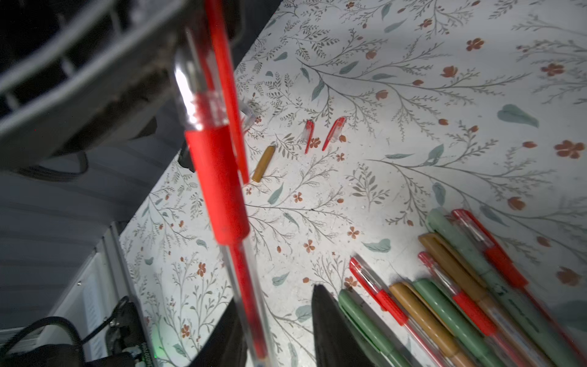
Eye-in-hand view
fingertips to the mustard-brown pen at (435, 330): 12 centimetres to the right / 9 centimetres down / 4 centimetres forward
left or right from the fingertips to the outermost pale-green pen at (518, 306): right
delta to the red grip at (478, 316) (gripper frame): 15 centimetres to the right / 7 centimetres down / 4 centimetres forward
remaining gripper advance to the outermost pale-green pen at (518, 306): 4 centimetres
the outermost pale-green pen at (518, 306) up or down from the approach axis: down
